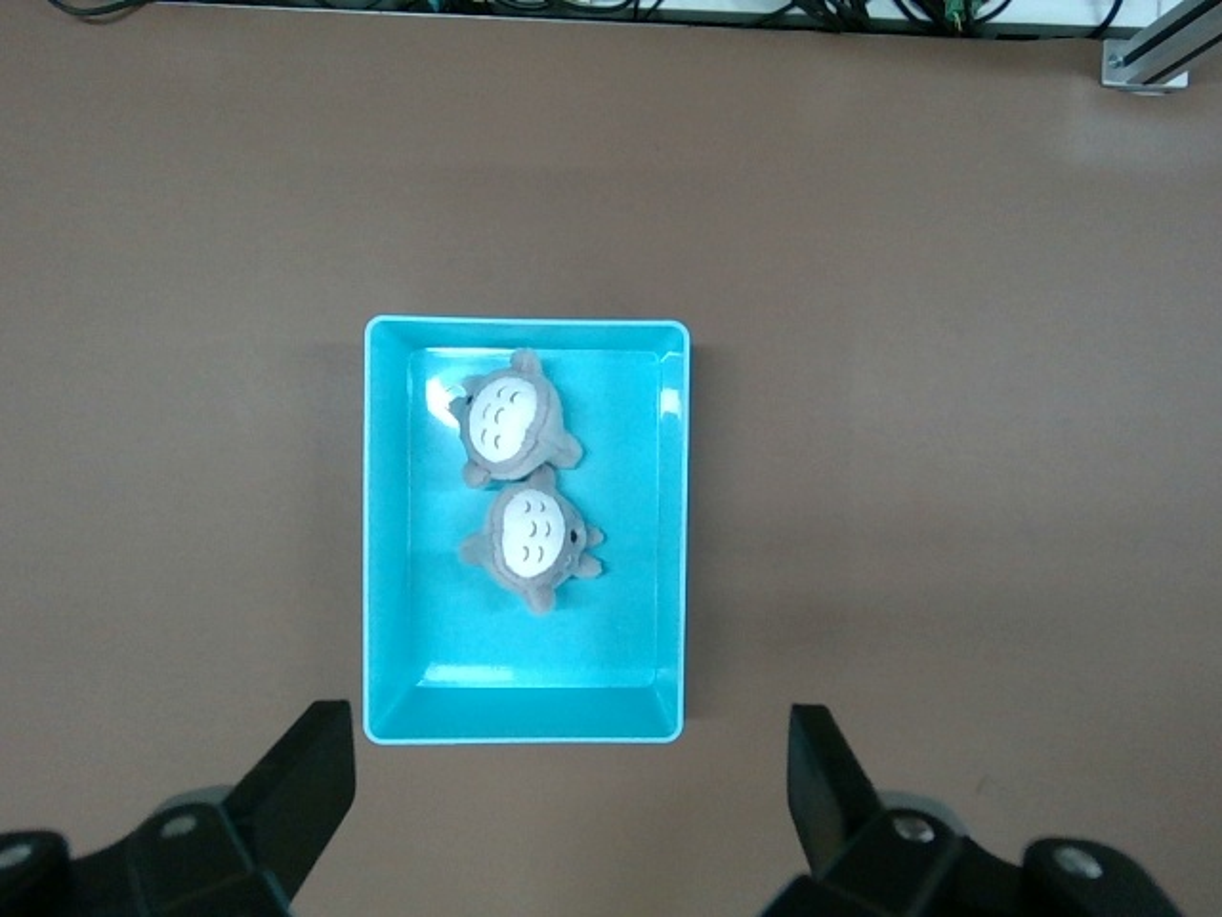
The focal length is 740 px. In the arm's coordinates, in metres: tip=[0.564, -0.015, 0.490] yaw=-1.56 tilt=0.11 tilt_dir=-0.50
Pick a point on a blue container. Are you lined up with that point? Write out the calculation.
Blue container: pixel (526, 732)
Going straight down, the gripper lands at: (576, 547)
Error right in the image ≈ -0.042 m
Error up in the image ≈ -0.138 m
Image right, in the arm's axes = (cos(yaw), sin(yaw)) = (cos(-1.56), sin(-1.56)) = (0.011, -1.000)
Image up, in the arm's axes = (-sin(yaw), cos(yaw)) = (1.000, 0.011)
Move = error right * image right + error up * image up = -0.042 * (0.011, -1.000) + (-0.138) * (1.000, 0.011) = (-0.138, 0.040) m
Goal = tip + move = (0.564, -0.015) + (-0.138, 0.040) = (0.426, 0.025) m
Length of the move = sqrt((-0.138)^2 + 0.040^2) = 0.144 m
Lined up (within 0.02 m)? 0.144 >= 0.02, so no
